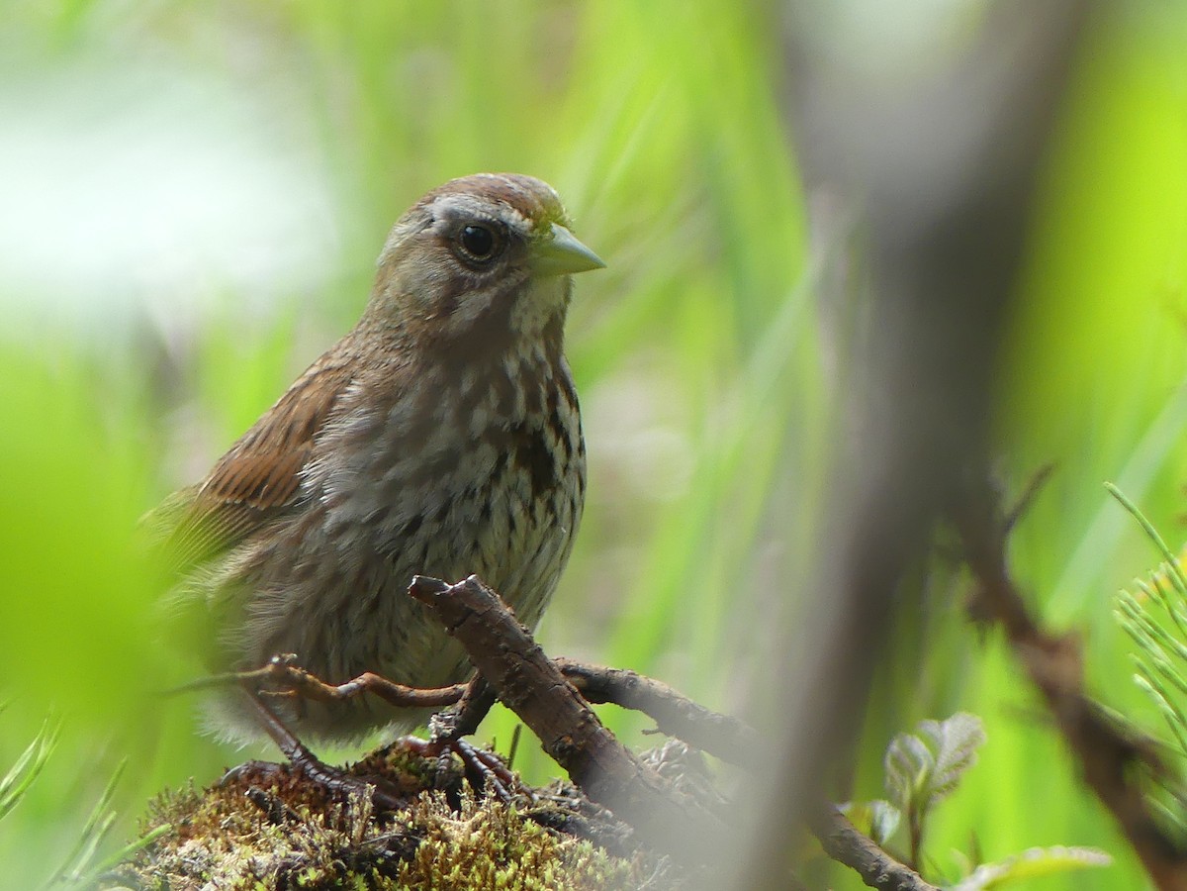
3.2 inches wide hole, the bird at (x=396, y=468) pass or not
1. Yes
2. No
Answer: 1
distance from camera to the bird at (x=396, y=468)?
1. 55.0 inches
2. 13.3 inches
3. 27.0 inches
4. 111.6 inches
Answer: 2
